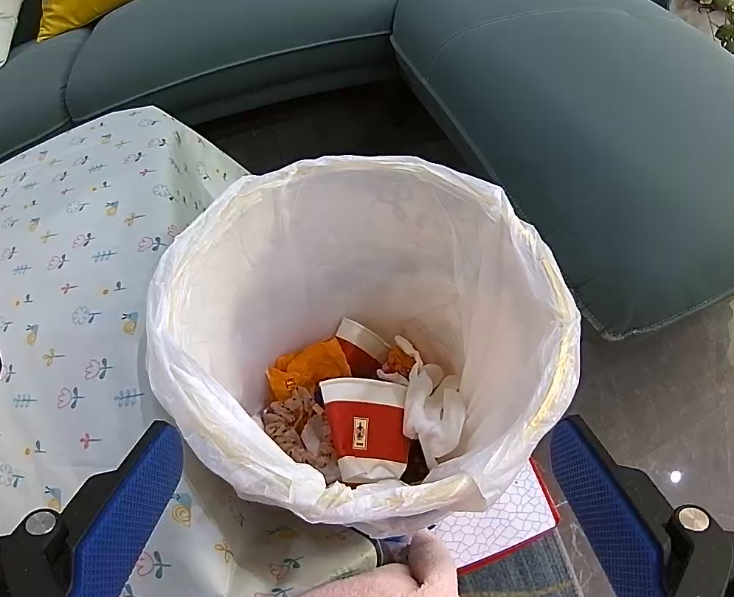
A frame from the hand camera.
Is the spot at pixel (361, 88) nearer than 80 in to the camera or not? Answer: Yes.
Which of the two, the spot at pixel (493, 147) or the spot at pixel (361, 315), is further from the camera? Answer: spot at pixel (493, 147)
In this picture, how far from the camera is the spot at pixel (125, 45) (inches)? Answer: 28.4
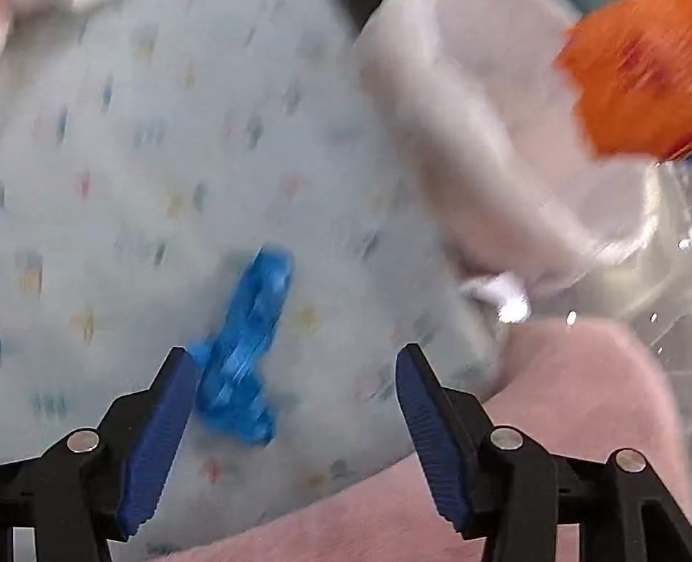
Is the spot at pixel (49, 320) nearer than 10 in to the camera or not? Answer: Yes.
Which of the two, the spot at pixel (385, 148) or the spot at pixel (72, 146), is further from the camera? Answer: spot at pixel (385, 148)
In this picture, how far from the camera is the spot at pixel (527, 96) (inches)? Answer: 15.0
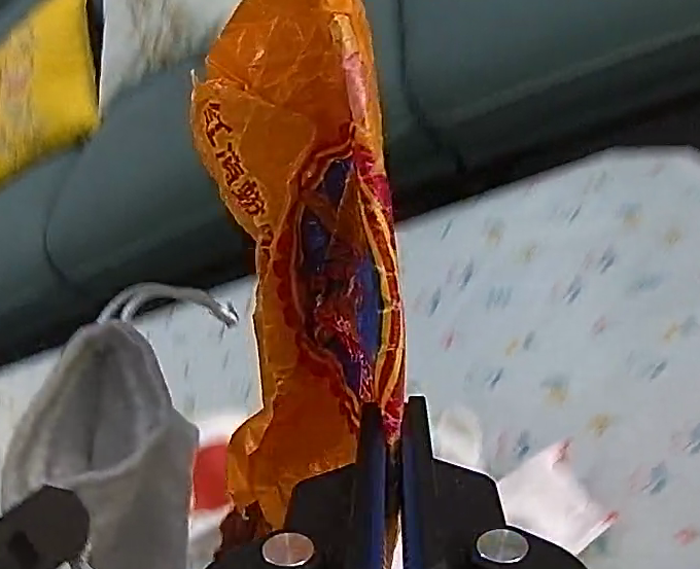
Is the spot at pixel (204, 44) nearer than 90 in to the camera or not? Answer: Yes.
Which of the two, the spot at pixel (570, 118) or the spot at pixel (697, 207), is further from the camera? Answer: spot at pixel (570, 118)
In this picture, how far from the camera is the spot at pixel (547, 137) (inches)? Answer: 32.2
